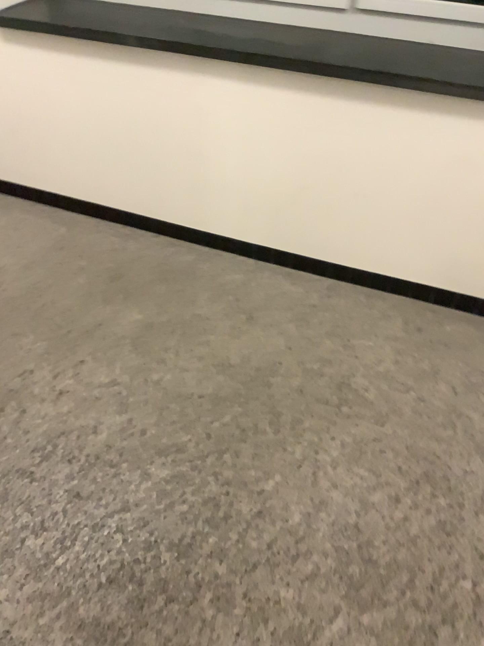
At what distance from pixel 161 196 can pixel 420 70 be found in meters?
1.33

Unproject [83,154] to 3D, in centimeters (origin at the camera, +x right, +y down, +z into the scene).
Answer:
(-81, -83, 277)

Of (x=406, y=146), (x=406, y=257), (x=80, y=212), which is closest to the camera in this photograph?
(x=406, y=146)

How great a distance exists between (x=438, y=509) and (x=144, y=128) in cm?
203

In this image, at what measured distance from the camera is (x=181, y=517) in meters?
1.77

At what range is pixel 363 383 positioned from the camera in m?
2.21

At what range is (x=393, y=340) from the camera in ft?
7.86

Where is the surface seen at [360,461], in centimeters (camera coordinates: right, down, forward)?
(43, 52, 194)

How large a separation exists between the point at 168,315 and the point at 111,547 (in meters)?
1.10

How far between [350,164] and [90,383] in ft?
4.62

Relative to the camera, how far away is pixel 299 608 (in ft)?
5.13

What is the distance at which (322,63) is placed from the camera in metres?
2.14

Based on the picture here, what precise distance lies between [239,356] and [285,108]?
1.05 meters

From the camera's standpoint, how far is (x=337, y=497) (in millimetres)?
1830

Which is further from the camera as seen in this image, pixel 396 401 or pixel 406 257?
pixel 406 257

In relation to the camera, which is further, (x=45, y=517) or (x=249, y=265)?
(x=249, y=265)

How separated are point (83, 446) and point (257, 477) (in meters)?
0.65

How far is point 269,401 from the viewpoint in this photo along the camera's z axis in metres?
2.14

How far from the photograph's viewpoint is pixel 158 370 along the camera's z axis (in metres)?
2.25

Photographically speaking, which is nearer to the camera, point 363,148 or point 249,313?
point 363,148

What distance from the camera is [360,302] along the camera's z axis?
258 centimetres

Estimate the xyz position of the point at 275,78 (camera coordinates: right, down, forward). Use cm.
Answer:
(13, -93, 210)

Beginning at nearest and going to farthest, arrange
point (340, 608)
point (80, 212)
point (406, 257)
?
point (340, 608) < point (406, 257) < point (80, 212)
